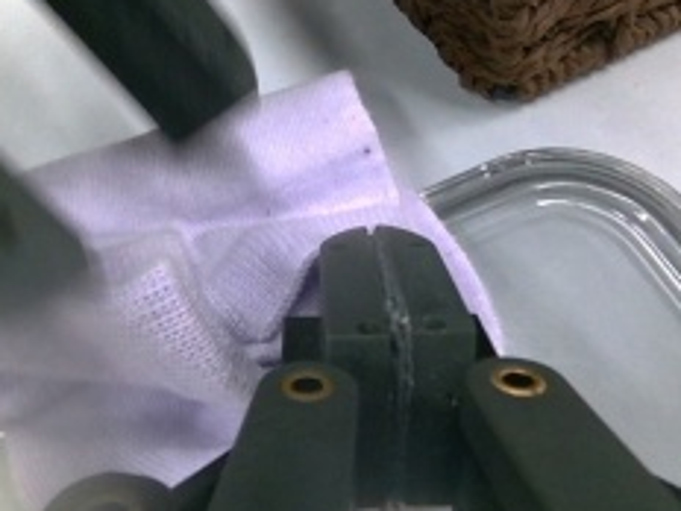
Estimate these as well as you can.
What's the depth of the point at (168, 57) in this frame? approximately 10.3 cm
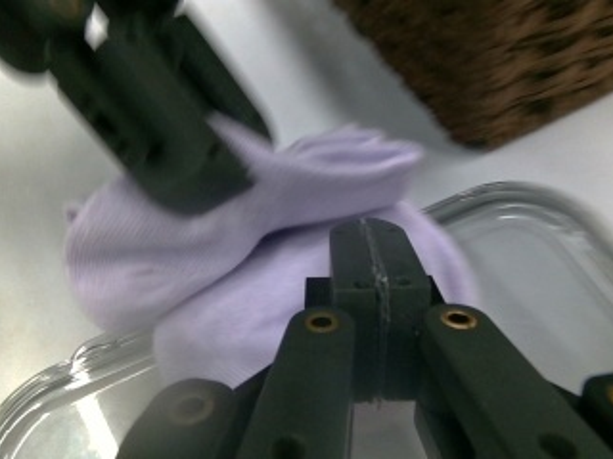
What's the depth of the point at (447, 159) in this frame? approximately 14.9 cm
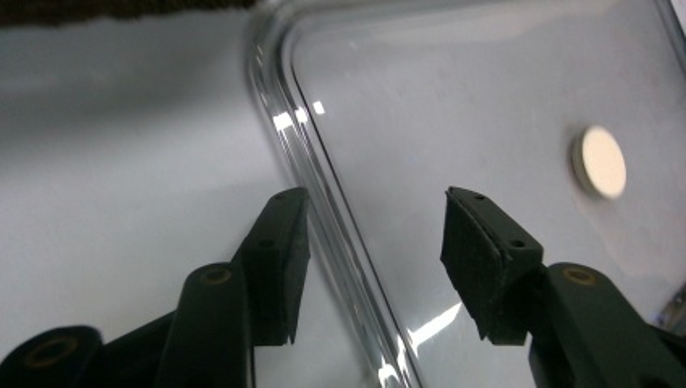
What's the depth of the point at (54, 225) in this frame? approximately 8.3 cm
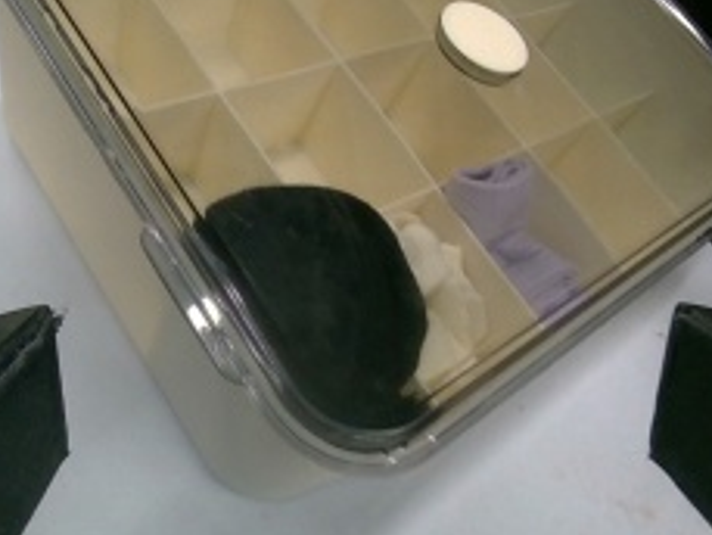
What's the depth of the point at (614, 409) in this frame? approximately 30.5 cm
